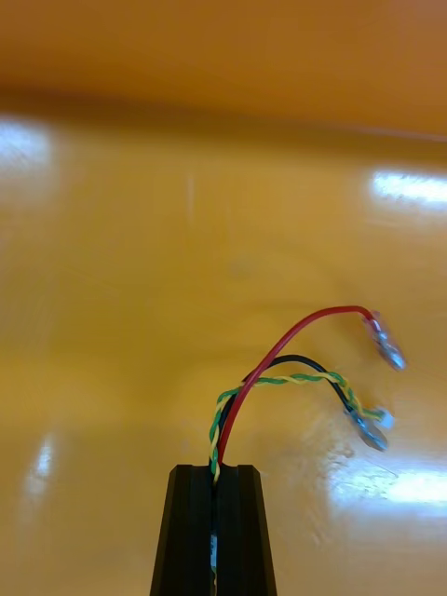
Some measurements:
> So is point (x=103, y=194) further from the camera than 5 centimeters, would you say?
yes
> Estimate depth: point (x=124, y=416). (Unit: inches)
It's 5.0 inches away.
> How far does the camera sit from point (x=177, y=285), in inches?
It's 4.6 inches away.
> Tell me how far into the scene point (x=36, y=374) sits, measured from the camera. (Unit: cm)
Approximately 12.3 centimeters.
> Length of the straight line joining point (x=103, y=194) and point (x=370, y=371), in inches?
Around 4.2 inches.
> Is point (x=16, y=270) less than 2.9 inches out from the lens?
no
